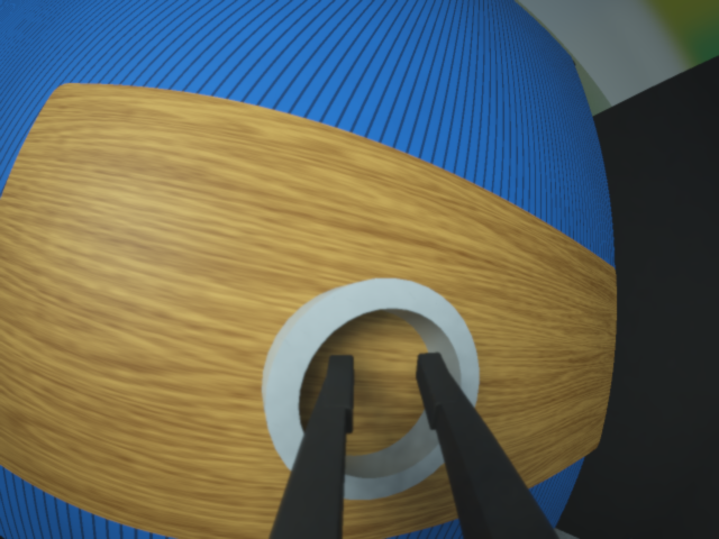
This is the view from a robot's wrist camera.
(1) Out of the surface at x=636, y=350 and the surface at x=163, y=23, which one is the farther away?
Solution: the surface at x=636, y=350
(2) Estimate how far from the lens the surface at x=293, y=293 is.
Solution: around 12.5 centimetres
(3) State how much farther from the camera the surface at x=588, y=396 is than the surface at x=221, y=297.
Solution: around 10.3 centimetres
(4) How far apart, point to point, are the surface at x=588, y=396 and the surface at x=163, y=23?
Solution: around 48.8 centimetres
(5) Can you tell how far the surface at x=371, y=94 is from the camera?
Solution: around 15.8 centimetres
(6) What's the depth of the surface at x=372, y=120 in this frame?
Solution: around 15.5 centimetres
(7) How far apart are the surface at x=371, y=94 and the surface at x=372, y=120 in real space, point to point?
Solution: around 2.2 centimetres
